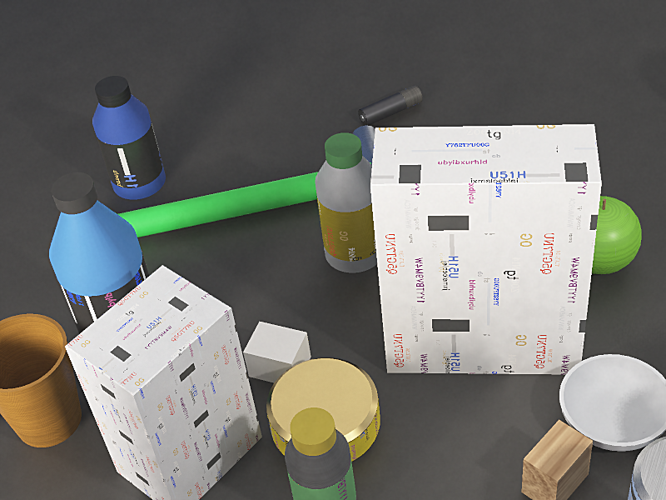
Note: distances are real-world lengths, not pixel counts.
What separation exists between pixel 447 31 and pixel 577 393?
0.501m

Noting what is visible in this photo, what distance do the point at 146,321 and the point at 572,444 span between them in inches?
12.16

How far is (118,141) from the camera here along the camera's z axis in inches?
40.02

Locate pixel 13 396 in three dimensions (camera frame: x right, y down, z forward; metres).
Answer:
(-0.232, 0.106, 0.813)

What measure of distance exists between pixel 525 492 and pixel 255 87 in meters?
0.549

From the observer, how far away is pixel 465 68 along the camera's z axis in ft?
3.816

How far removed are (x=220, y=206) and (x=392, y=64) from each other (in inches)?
10.93

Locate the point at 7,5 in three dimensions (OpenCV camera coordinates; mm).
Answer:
(-386, -290, 1327)

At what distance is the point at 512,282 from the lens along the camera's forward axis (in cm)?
80.8

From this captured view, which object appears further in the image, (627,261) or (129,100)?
(129,100)

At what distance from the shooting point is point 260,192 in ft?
3.361

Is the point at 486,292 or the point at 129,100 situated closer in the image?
the point at 486,292

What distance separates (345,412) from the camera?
0.833 metres

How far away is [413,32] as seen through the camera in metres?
1.216

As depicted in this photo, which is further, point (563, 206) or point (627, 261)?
point (627, 261)

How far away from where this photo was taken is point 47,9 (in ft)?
4.307

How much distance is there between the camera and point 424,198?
755 millimetres
